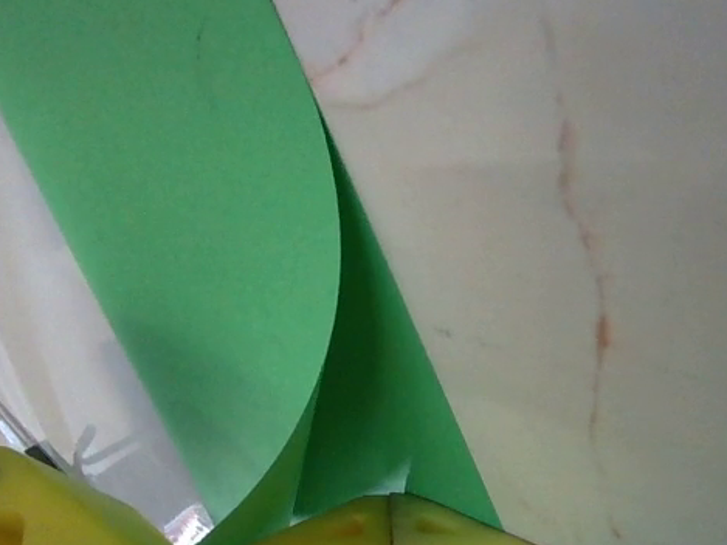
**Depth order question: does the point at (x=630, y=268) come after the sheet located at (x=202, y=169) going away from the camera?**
No.

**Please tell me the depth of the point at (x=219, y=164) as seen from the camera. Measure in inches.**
3.3 in.

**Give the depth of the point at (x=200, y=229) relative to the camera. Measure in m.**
0.096 m.

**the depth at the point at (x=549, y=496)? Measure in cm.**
6.5 cm.

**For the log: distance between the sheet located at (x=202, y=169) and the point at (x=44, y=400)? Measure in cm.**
30.2 cm.

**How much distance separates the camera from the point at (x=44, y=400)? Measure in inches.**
13.2 in.

